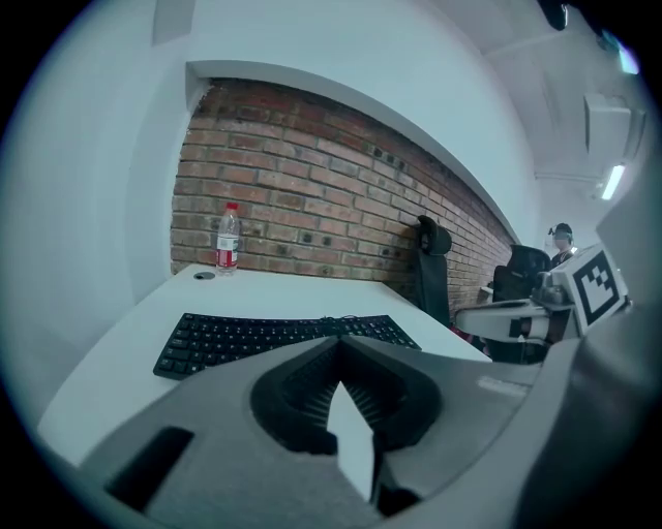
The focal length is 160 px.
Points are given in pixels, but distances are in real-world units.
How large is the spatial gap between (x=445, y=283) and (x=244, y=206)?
3.267ft

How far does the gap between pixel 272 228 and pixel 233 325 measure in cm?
37.3

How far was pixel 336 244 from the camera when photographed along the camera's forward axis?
24.17 inches

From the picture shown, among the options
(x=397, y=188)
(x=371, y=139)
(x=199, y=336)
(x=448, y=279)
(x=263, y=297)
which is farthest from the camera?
(x=448, y=279)

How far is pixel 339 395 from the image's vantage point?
7.05 inches

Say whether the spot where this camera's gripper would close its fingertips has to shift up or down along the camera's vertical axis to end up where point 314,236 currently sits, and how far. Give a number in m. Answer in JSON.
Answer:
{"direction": "up", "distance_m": 0.151}

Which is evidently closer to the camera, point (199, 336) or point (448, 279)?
point (199, 336)

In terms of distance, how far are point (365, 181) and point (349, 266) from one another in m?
0.356

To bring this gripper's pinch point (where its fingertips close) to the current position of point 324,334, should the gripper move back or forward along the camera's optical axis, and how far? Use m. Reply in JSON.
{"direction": "forward", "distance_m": 0.157}

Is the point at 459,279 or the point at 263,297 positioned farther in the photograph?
the point at 459,279

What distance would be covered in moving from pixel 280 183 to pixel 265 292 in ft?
1.194

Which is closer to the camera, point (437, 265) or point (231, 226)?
point (231, 226)

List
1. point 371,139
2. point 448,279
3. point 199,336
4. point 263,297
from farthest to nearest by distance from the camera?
point 448,279 > point 371,139 > point 263,297 > point 199,336

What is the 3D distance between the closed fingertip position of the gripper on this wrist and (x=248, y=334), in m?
0.193

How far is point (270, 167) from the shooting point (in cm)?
46.1

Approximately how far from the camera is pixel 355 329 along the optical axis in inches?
11.79

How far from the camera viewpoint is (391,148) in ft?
1.894

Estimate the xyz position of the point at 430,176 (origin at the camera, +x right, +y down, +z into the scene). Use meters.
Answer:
(0.500, -0.452, 0.686)

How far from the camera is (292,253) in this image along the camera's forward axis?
0.565m

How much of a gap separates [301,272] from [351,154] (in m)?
0.499

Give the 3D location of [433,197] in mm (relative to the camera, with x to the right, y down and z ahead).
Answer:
(531, -347, 729)

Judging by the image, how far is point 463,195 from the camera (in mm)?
818

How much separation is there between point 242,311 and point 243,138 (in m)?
0.542

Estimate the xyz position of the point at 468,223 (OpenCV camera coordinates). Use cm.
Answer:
(94.2, -27.4, 90.1)

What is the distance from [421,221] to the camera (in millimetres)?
645

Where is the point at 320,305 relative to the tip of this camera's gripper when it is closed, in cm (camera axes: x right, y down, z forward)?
(-4.8, 6.3, 30.3)

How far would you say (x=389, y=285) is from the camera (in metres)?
0.767
